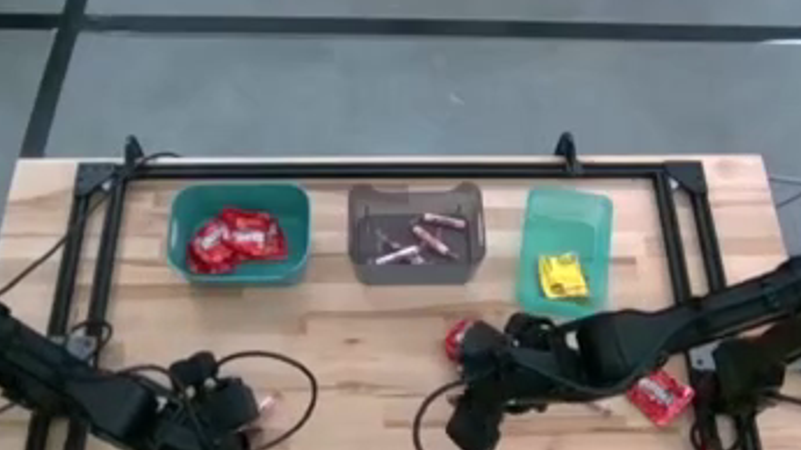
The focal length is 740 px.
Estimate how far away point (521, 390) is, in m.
0.71
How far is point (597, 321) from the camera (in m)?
0.72
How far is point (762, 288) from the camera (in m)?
0.67
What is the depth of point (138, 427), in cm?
81.1
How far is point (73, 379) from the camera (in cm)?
75.7
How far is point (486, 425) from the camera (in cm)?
82.0
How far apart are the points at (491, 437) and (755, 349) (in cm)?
33.3
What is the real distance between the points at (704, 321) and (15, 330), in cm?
65.1
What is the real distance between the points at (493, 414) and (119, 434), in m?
0.41
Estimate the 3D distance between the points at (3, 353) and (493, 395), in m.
0.47
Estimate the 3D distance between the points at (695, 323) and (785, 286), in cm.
8.2
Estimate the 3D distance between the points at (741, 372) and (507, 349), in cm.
35.1
